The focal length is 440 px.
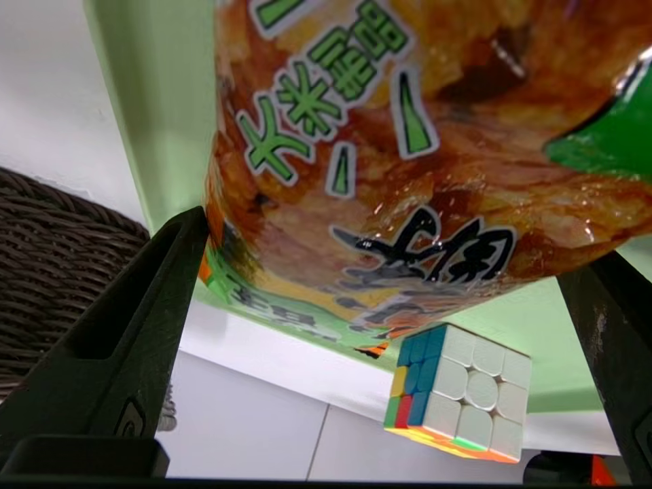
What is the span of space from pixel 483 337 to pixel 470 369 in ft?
0.065

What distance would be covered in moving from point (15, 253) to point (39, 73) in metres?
0.098

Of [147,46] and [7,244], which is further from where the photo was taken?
[7,244]

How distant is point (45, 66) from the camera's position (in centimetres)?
15.4

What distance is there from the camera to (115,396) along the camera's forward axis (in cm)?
7.0

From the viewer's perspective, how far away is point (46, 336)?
0.199 metres

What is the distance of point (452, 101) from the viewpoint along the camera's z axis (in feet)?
0.153

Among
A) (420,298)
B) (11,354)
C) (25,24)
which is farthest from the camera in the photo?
(11,354)

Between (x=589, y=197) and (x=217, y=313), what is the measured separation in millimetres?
372

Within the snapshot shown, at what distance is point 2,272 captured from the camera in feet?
0.683

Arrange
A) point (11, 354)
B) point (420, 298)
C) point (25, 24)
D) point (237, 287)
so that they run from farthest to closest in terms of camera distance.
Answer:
1. point (11, 354)
2. point (25, 24)
3. point (237, 287)
4. point (420, 298)

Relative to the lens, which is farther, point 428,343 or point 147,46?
point 428,343

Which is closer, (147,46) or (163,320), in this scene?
(163,320)

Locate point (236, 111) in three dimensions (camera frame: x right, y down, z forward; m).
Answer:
(-0.013, -0.019, 0.063)

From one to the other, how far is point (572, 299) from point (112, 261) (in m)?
0.213

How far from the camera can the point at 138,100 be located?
0.146 metres

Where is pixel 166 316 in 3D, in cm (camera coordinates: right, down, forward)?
(-3.3, 1.5, 9.2)

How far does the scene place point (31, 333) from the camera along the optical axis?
0.650ft

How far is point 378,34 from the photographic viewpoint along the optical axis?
4.4 centimetres

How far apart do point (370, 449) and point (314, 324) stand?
2.195 feet

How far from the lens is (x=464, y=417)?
0.716 feet

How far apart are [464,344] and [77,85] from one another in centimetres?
20.9

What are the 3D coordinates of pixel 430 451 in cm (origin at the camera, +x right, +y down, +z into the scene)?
(17.7, 35.1, 73.5)
